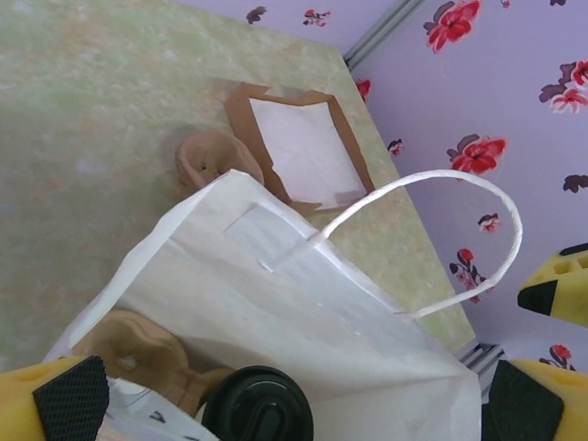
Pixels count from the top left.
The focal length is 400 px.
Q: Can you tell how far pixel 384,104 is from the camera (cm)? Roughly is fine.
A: approx. 95 cm
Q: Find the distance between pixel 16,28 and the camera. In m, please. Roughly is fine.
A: approx. 0.46 m
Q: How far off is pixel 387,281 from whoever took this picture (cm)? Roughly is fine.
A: approx. 68 cm
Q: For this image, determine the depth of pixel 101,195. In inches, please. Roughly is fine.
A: approx. 17 in
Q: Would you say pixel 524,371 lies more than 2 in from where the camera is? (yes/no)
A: yes
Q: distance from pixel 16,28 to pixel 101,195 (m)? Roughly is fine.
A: approx. 0.23 m
